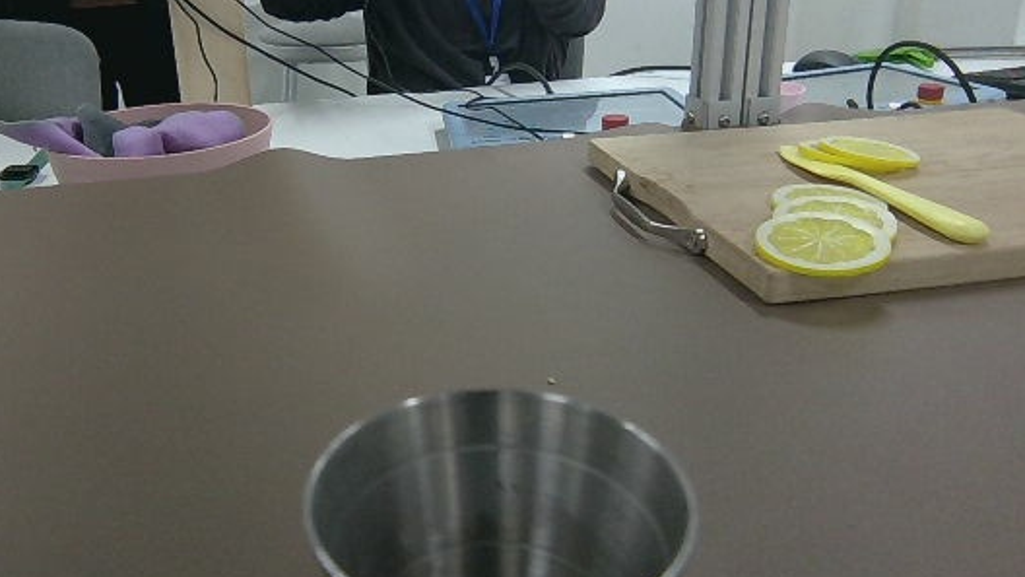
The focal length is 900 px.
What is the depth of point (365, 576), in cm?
20.0
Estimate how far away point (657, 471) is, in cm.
19.6
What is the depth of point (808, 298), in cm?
41.5
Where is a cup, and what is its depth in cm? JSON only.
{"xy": [497, 533], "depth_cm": 21.5}
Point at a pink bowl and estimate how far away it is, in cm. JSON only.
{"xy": [257, 125], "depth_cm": 82.7}
